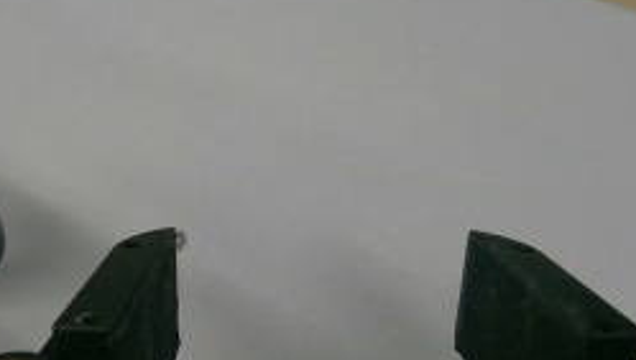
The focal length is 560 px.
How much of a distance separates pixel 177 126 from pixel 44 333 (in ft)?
0.282

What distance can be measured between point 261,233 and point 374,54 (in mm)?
95

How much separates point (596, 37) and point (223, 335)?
0.197m

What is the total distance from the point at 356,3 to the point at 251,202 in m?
0.113

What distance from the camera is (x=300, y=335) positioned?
0.513 feet

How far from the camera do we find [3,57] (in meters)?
0.217

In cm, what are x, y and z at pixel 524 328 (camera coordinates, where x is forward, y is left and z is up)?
(8.0, -2.9, -2.1)

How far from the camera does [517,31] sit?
245mm

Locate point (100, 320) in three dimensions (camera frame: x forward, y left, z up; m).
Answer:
(0.067, 0.027, -0.018)

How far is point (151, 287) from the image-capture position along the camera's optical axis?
81mm

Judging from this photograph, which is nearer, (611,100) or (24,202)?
(24,202)

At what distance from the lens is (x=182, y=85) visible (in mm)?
214

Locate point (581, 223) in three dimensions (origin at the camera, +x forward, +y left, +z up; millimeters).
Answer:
(187, -84, -14)

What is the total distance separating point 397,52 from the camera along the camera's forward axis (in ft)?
0.764

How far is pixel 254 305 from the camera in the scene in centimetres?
16.1

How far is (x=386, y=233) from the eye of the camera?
0.589 feet

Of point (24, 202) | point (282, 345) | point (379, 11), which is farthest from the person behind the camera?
point (379, 11)

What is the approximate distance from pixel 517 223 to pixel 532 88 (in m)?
0.065

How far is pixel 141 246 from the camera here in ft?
0.298

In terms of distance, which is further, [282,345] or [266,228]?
[266,228]

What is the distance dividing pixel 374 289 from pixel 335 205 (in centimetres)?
3.2

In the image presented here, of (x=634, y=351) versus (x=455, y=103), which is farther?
(x=455, y=103)

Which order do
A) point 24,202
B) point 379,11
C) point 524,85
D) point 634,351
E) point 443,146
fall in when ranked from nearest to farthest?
point 634,351
point 24,202
point 443,146
point 524,85
point 379,11
